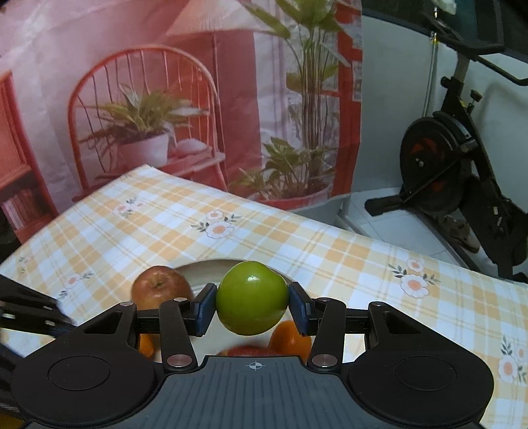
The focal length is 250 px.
Suppose each object is pasted where the other one was. Is the brown apple located at x=160, y=283 now to the left or right of the green apple located at x=251, y=295?
1. right
2. left
1
Does the brown apple located at x=160, y=283 come after or before the image centre in a right-to-left scan?
1. after
2. before
1
In a depth image where larger numbers mean farther from the camera, which would have the larger value, the brown apple located at x=160, y=283 or the green apple located at x=251, y=295?
1. the green apple
2. the brown apple
2
